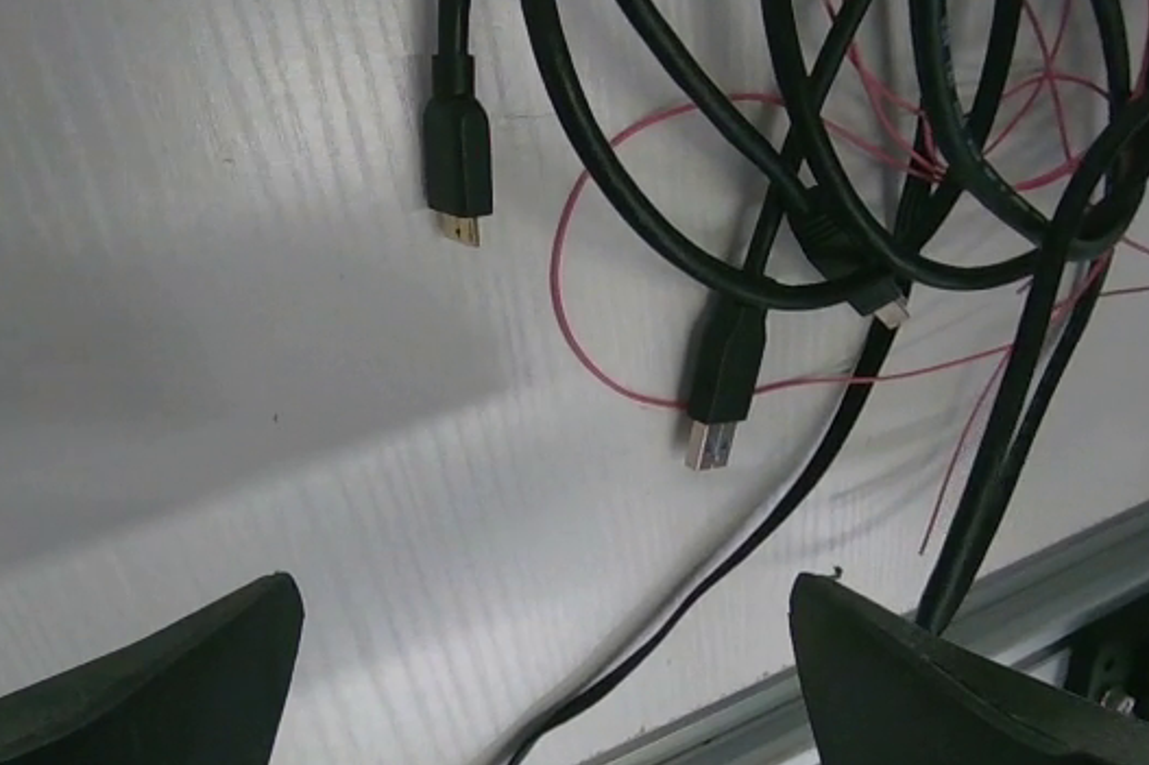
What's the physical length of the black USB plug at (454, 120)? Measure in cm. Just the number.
3.3
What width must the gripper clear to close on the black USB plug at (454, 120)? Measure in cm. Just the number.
1.2
